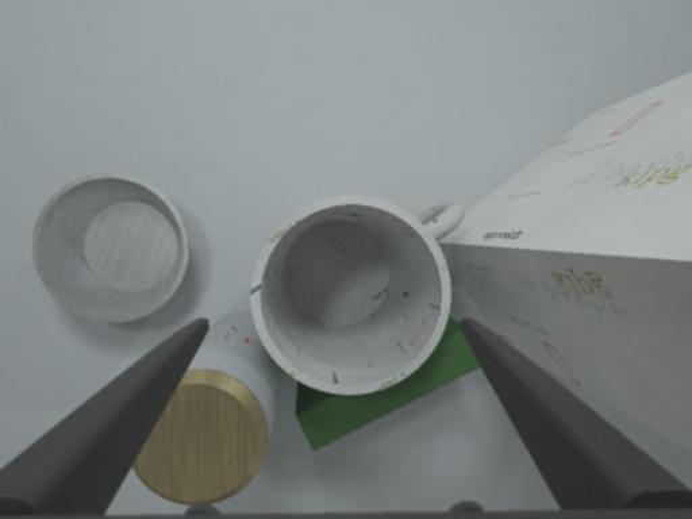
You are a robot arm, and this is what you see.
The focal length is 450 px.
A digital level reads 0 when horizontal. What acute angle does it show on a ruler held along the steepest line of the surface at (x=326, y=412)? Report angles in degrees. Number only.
0
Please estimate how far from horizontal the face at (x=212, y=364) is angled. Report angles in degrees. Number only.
89
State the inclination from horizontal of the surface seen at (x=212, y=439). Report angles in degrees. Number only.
0
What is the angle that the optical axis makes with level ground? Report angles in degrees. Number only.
84
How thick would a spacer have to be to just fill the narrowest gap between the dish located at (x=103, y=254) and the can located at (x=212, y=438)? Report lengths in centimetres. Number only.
2.9
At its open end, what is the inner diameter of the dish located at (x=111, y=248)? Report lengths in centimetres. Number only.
8.0
